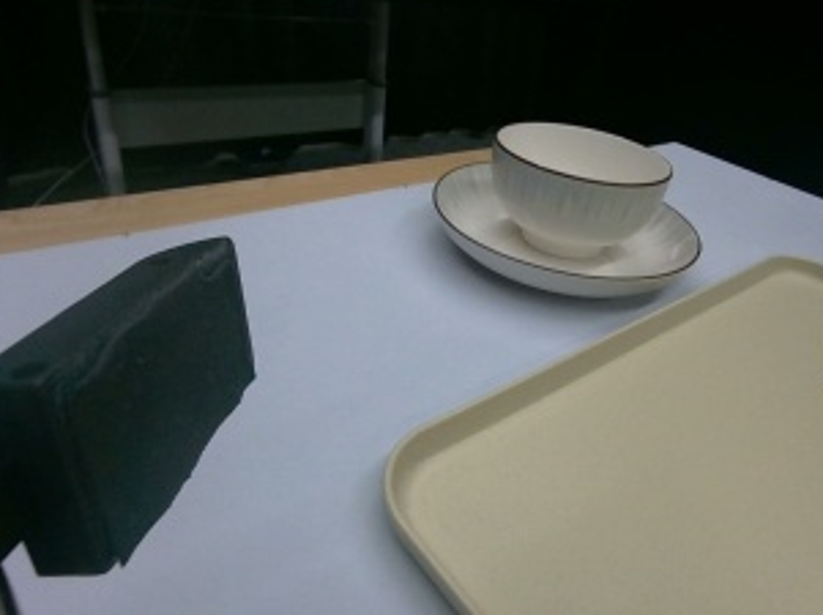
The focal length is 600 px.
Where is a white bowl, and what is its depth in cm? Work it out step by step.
Pixel: (591, 184)
Endpoints: (496, 189), (665, 189)
Span in the image = 665 - 496 = 169 px
True span: about 10.2 cm
Depth = focal length * true span / span in the image = 600 * 10.2 / 169 = 36.2 cm
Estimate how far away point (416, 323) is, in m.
0.318
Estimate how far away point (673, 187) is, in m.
0.588
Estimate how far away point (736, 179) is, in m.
0.646
